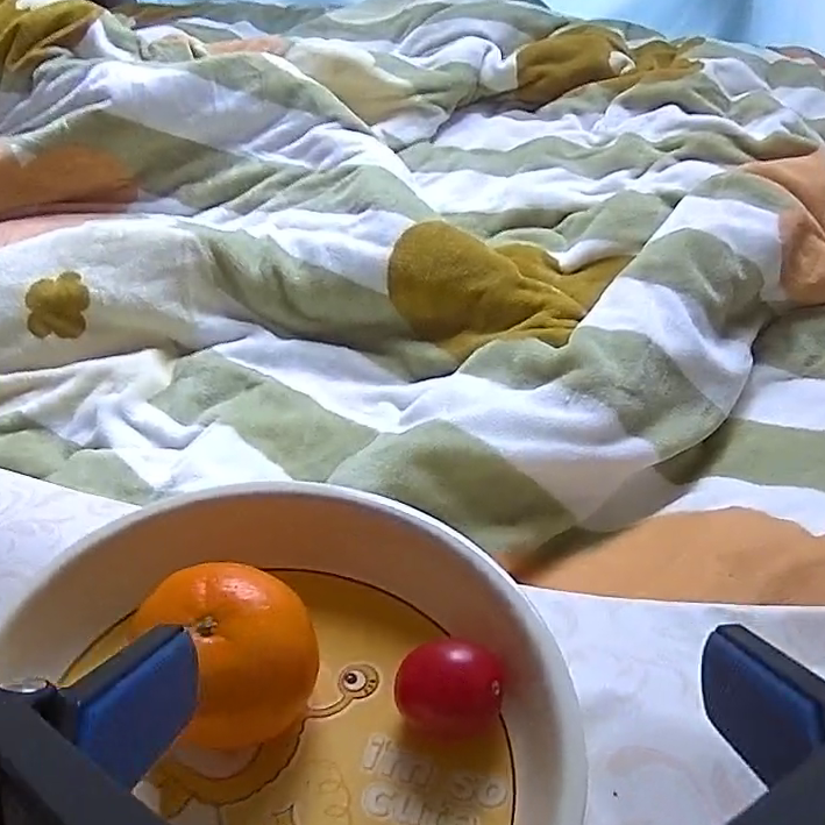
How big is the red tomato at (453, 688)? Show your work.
Physical size: about 3.1 cm
Opposite edges: (395, 688), (503, 688)
Apparent size = 503 - 395 = 108 px
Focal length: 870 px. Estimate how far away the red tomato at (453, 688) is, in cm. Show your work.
Depth = focal length * physical size / apparent size = 870 * 3.1 / 108 = 25.0 cm
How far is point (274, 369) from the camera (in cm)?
65.2
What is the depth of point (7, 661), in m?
0.252
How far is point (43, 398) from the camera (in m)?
0.648
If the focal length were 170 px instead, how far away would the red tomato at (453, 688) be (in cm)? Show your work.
Depth = focal length * physical size / apparent size = 170 * 3.1 / 108 = 4.9 cm
